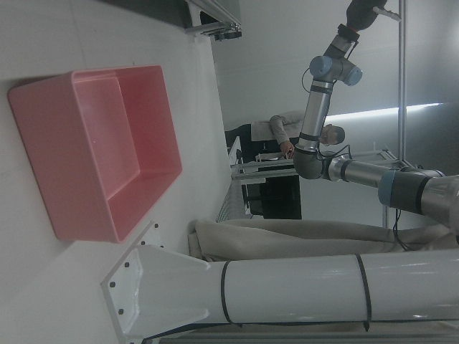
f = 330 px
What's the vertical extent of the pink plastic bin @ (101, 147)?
10.1 centimeters.
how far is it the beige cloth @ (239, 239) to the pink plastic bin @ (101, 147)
54.1 centimeters.
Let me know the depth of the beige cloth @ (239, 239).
101.9 centimeters.
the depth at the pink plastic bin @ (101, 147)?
62.8 centimeters.
